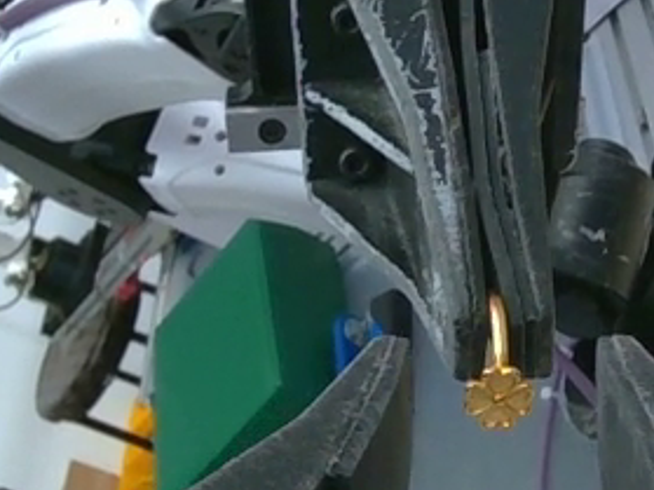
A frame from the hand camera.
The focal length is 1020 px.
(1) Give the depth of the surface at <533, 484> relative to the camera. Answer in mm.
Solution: Roughly 621 millimetres.
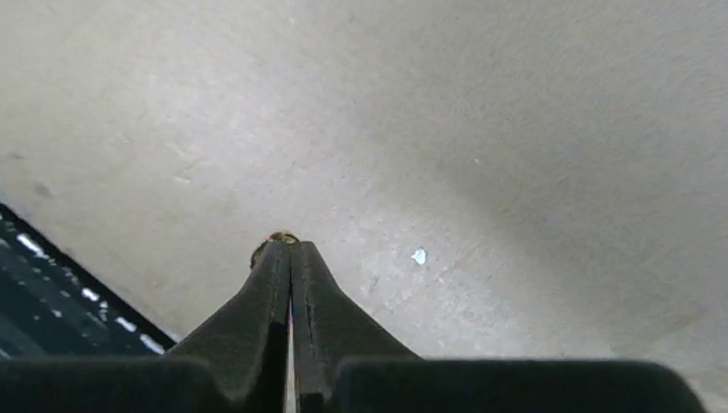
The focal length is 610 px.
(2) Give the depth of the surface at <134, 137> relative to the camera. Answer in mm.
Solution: Roughly 234 millimetres.
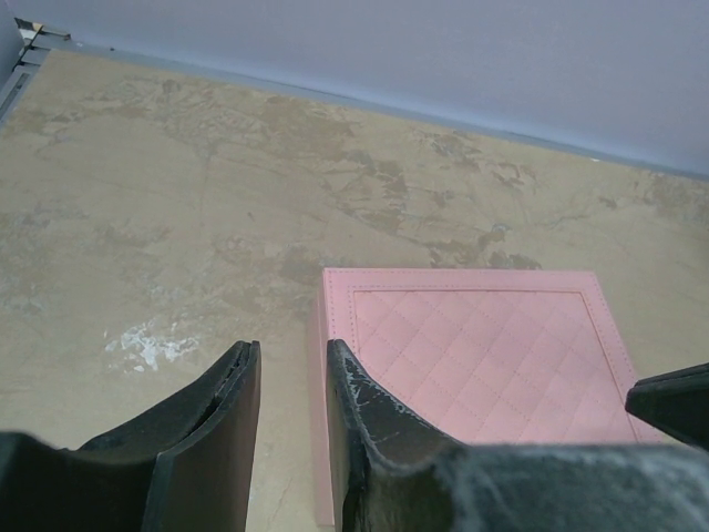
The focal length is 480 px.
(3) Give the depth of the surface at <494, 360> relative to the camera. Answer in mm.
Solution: Roughly 349 millimetres.
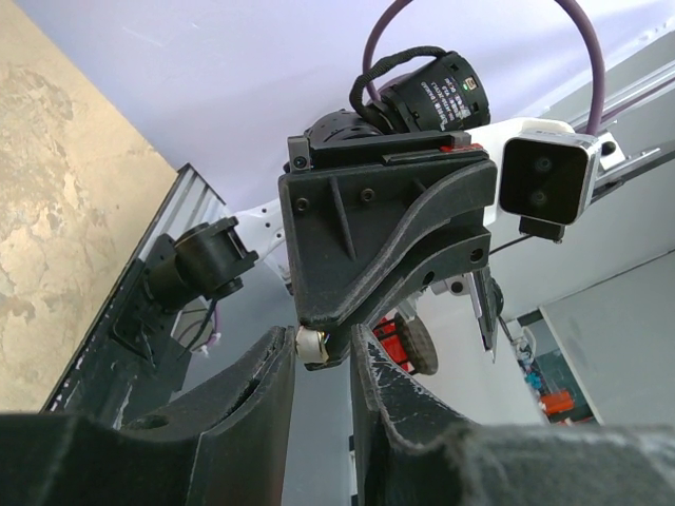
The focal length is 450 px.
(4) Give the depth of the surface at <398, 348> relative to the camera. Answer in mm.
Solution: Roughly 2034 millimetres.
